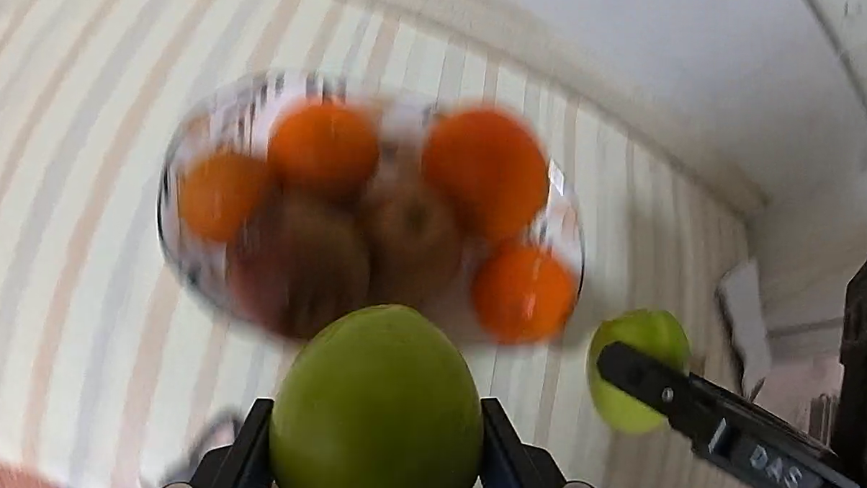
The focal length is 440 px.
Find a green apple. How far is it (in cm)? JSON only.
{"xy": [375, 428], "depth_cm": 8.9}
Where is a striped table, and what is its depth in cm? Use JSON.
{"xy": [11, 149], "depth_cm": 21.1}
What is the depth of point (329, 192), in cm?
22.8
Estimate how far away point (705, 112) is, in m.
0.32
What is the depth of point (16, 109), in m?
0.21
